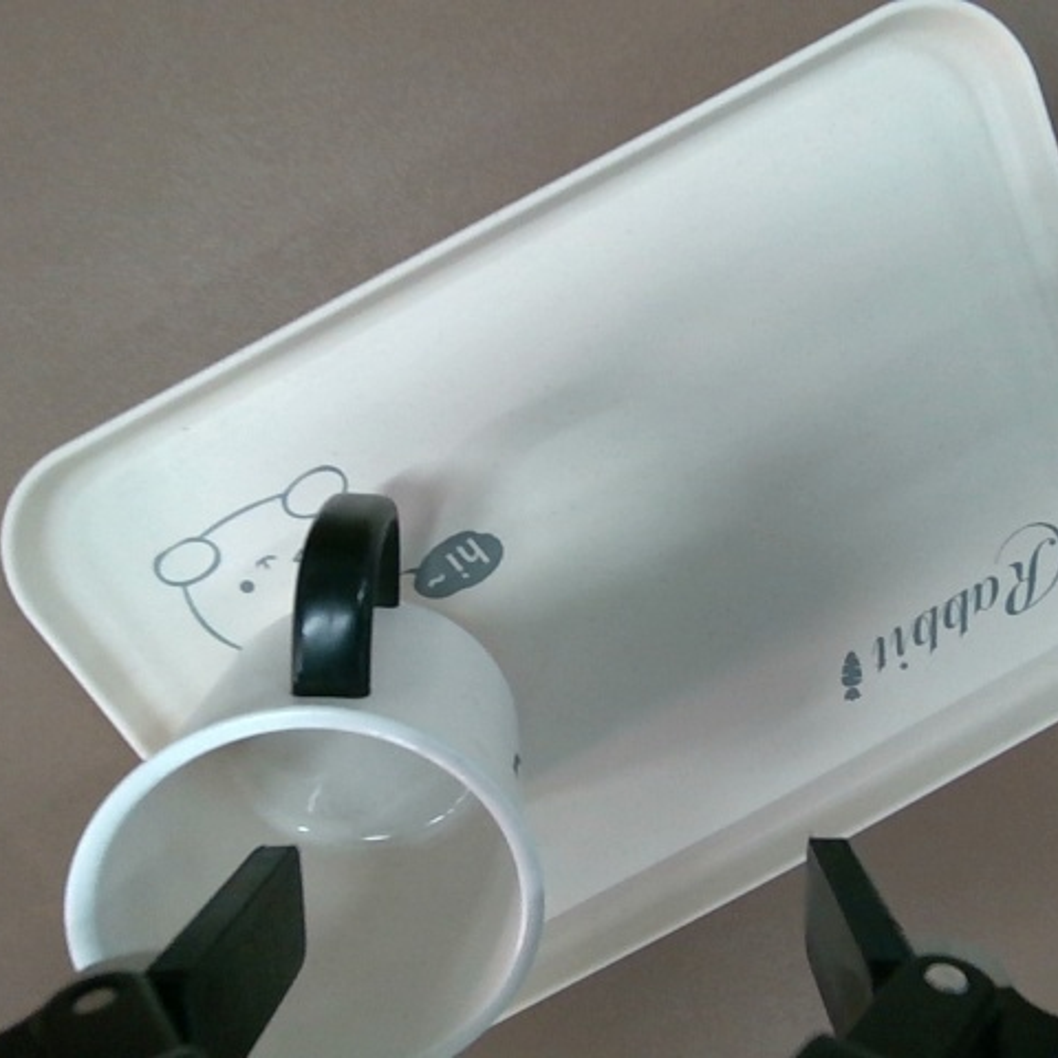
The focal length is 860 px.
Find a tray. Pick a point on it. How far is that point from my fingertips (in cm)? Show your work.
Where the fingertips would meet: at (559, 861), depth: about 16.4 cm
Tray: at (750, 430), depth: about 25.1 cm
Forward = object depth - fingertip depth = 25.1 - 16.4 = 8.7 cm
Right of the fingertips: about 5.1 cm
Down from the fingertips: about -9.4 cm
Total distance = sqrt(forward^2 + right^2 + down^2) = sqrt(8.7^2 + 5.1^2 + (-9.4)^2) = 13.8 cm
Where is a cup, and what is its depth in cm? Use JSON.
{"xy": [393, 783], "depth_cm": 26.3}
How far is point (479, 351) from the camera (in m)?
0.235
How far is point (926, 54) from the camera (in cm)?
23.0
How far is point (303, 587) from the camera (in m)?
0.173
